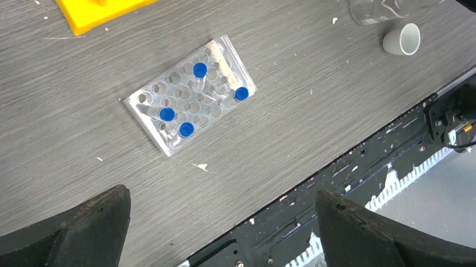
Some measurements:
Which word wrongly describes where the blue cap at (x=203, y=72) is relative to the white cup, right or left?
right

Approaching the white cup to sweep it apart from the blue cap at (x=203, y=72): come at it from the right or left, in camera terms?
left

